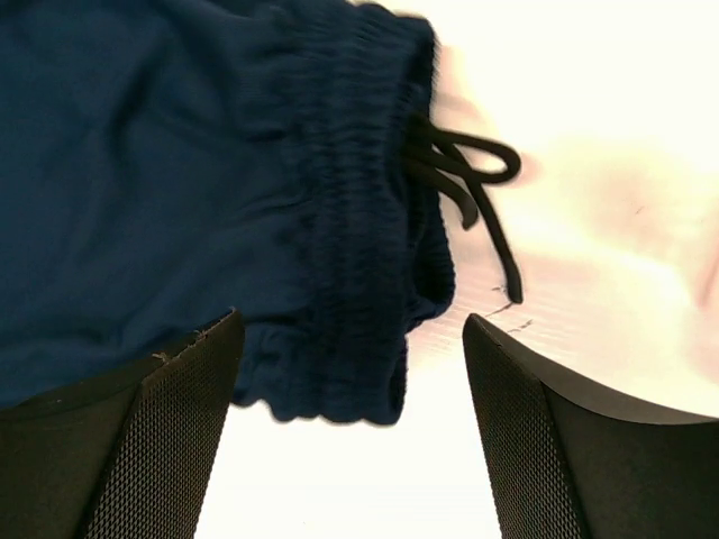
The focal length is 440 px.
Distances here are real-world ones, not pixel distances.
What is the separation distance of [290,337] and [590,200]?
155mm

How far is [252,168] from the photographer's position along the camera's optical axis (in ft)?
0.673

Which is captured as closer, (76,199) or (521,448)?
(521,448)

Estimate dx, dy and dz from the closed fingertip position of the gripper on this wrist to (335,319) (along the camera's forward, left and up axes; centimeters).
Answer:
(3.0, 0.8, -0.3)

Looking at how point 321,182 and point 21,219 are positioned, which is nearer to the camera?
point 321,182

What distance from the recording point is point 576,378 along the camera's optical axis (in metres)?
0.090

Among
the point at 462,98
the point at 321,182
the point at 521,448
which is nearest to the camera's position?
the point at 521,448

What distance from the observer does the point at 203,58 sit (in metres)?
0.186

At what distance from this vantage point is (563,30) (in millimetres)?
199

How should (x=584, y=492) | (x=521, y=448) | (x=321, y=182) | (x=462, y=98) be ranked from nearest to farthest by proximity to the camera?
1. (x=584, y=492)
2. (x=521, y=448)
3. (x=321, y=182)
4. (x=462, y=98)

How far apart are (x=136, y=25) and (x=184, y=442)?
0.627ft

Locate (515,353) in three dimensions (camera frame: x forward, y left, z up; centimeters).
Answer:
(10.5, -3.5, -2.1)

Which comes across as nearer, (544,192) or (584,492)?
(584,492)

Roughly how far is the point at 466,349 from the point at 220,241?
129mm

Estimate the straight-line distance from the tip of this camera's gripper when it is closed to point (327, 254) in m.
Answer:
0.040

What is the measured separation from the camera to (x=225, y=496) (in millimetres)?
255

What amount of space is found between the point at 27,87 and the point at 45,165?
0.123ft

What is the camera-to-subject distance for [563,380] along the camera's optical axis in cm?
8.9

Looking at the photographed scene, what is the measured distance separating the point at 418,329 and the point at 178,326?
122 millimetres

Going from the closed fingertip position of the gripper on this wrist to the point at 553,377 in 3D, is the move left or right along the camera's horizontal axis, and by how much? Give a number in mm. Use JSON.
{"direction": "right", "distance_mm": 43}

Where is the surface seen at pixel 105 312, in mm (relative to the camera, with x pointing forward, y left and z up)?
(225, 136, -24)

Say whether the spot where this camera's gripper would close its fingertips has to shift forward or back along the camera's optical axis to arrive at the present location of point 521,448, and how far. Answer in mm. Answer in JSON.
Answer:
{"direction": "back", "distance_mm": 58}

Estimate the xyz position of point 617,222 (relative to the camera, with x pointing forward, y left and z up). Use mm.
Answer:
(212, -120, 21)

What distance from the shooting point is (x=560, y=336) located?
22.4cm

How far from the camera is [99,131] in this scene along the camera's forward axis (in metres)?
0.202

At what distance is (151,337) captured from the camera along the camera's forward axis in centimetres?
22.3

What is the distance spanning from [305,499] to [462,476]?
91 mm
